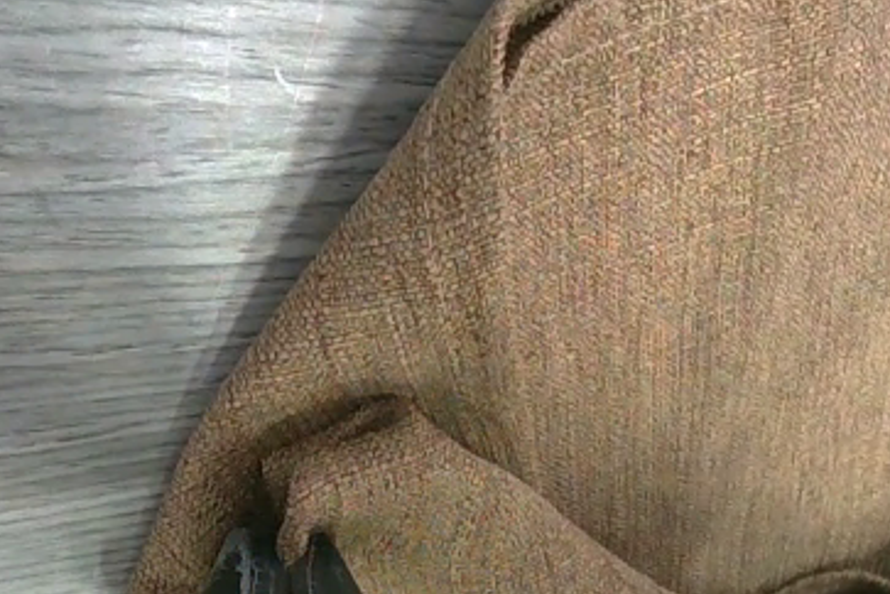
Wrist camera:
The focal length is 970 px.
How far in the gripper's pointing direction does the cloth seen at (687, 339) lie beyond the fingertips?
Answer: 4 centimetres
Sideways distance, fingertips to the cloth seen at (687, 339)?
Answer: right: 7 centimetres
